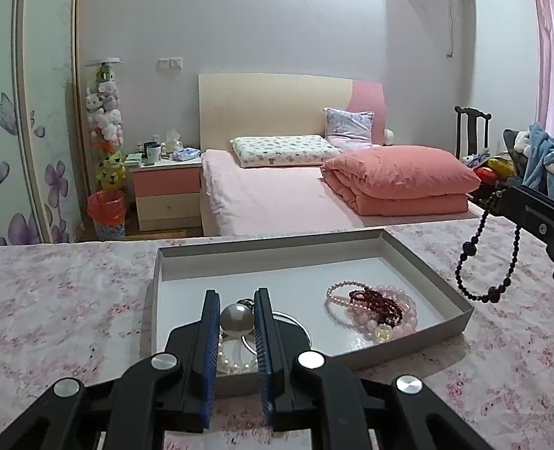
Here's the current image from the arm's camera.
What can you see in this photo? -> A black gripper holds a pearl over a grey-rimmed tray of jewellery on a floral-patterned surface, with another dark arm dangling a string of black beads, and a bed, pillows, pink bedding, a bedside cabinet and a chair behind.
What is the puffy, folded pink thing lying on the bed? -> A folded quilt or duvet
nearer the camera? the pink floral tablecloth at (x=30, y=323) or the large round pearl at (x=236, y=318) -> The closer one is the large round pearl.
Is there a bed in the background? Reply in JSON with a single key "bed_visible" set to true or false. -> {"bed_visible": true}
